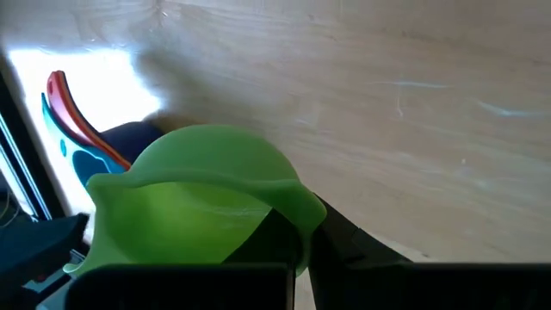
Operator: How much farther off is the spot at pixel 196,56 than the spot at pixel 291,220?
A. 6 centimeters B. 31 centimeters C. 14 centimeters
Robot: C
Operator: is the spot at pixel 424,249 behind the spot at pixel 318,31 depth-wise
A. Yes B. No
Robot: A
Operator: State how much farther from the camera the spot at pixel 166,55 is than the spot at pixel 396,197.
A. 4 centimeters B. 2 centimeters
Robot: A
